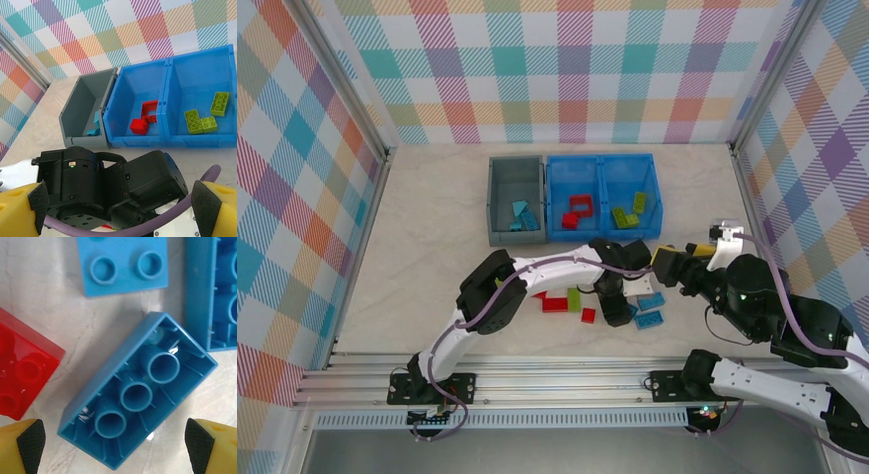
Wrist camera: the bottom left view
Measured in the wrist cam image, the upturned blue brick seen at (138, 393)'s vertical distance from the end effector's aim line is 0.8 in up.
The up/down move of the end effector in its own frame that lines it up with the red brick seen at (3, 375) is 1.3 in up.
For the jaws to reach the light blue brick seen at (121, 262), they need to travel 0.1 in right, 2.8 in up and 0.3 in forward.
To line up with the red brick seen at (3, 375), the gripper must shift left.
